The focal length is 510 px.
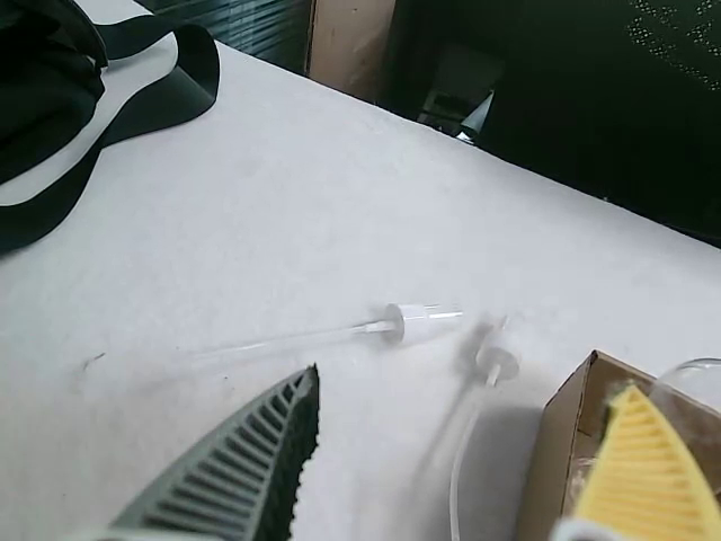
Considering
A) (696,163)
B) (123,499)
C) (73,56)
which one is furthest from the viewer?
(696,163)

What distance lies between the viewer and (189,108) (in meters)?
0.38

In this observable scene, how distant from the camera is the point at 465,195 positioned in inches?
15.33

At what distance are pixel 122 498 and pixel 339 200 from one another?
221 mm

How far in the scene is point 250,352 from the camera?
0.26m

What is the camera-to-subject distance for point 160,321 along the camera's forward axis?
0.26m

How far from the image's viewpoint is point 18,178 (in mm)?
296

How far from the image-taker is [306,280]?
297 millimetres

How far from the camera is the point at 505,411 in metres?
0.26

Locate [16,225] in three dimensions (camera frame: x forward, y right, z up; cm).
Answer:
(26.7, -18.2, 2.4)

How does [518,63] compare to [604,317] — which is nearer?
[604,317]

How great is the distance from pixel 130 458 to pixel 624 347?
0.28m

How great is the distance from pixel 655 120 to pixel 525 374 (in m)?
0.36

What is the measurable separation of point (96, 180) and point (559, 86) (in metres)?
0.45

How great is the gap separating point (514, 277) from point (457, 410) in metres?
0.12

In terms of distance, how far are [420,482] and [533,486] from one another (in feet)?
0.16

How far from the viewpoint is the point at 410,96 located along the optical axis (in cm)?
147.0

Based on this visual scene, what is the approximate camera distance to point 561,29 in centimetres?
49.1

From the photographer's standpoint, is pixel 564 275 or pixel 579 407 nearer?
pixel 579 407

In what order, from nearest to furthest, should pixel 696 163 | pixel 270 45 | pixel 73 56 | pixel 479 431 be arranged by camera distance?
pixel 479 431 → pixel 73 56 → pixel 696 163 → pixel 270 45

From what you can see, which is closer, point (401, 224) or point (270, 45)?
point (401, 224)

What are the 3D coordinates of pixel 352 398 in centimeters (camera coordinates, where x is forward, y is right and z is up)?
(25.0, -0.5, -6.3)

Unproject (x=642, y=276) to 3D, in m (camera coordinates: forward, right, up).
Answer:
(0.364, 0.200, -0.004)
